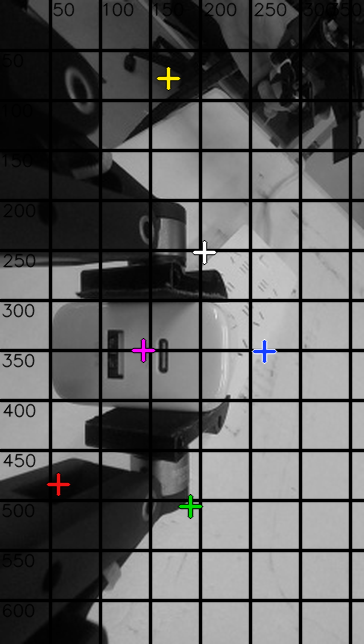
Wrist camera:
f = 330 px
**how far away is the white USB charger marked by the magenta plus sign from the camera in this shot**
About 9.4cm.

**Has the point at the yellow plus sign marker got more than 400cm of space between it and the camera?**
Nope.

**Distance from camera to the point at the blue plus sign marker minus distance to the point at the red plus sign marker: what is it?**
About 25.9cm.

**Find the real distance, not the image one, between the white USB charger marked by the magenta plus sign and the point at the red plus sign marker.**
About 3.9cm.

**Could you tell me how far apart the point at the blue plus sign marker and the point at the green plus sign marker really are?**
About 16.3cm.

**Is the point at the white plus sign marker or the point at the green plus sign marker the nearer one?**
The point at the green plus sign marker.

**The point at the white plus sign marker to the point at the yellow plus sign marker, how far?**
About 239.1cm.

